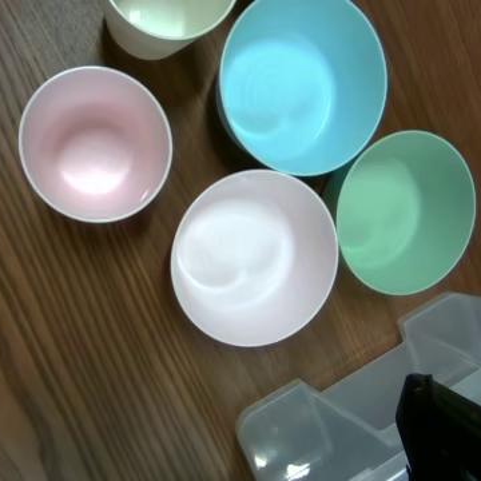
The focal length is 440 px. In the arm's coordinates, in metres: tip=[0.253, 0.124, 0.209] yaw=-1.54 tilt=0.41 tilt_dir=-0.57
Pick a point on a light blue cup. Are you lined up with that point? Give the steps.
Light blue cup: pixel (303, 79)
Spot straight below the gripper: (117, 251)
Gap right in the picture ≈ 0.139 m
Gap up in the picture ≈ 0.127 m
Picture right, in the arm's axes = (cos(yaw), sin(yaw)) = (cos(-1.54), sin(-1.54)) = (0.031, -1.000)
Picture up, in the arm's axes = (-sin(yaw), cos(yaw)) = (1.000, 0.031)
Move = gap right * picture right + gap up * picture up = 0.139 * (0.031, -1.000) + 0.127 * (1.000, 0.031) = (0.131, -0.135) m
Target = tip + move = (0.253, 0.124) + (0.131, -0.135) = (0.384, -0.011) m
Length of the move = sqrt(0.131^2 + (-0.135)^2) = 0.188 m
Lined up (within 0.02 m)? 0.188 >= 0.02, so no
